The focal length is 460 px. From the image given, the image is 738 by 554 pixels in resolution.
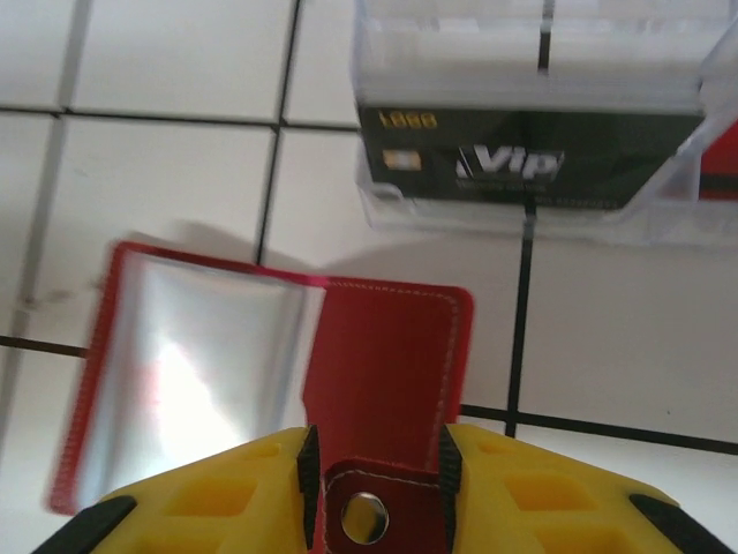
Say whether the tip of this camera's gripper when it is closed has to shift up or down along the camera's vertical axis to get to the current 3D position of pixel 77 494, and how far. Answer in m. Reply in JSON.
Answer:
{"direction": "down", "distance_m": 0.048}

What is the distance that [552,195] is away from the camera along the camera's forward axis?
15.0 centimetres

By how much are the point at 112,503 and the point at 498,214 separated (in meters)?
0.142

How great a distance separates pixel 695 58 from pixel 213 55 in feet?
0.606

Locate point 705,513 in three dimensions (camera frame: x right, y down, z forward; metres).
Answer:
(0.109, 0.075, 0.146)

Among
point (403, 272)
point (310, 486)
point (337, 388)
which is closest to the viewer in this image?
point (310, 486)

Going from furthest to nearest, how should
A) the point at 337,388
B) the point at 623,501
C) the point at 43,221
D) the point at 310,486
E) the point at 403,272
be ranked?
the point at 43,221, the point at 403,272, the point at 337,388, the point at 310,486, the point at 623,501

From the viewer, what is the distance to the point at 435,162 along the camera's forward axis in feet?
0.466

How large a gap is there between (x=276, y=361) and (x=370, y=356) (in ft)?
0.151

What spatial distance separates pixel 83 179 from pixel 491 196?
0.167 meters

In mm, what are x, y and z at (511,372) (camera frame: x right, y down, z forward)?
(50, 32, 159)

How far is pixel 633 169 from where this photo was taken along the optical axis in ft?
0.427

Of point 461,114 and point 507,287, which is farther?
point 507,287

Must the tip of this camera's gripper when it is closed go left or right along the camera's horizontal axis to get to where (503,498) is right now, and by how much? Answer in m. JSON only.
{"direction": "right", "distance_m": 0.017}

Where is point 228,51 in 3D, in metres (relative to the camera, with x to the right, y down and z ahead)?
(-0.058, -0.096, 0.188)

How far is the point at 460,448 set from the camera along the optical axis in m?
0.078

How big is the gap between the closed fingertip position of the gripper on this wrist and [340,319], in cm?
6.4

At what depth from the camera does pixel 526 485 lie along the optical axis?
6.9 centimetres

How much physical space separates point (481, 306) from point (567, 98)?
0.075 m

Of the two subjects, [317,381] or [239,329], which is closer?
[317,381]

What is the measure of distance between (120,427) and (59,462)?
28 millimetres

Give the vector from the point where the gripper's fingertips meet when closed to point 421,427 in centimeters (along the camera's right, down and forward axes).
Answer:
(1.3, 0.7, 3.6)

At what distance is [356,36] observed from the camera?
0.181 meters

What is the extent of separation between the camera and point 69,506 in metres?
0.173

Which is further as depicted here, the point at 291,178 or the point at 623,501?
the point at 291,178

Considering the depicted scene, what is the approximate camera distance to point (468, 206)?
0.165 m

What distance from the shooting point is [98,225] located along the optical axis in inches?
7.38
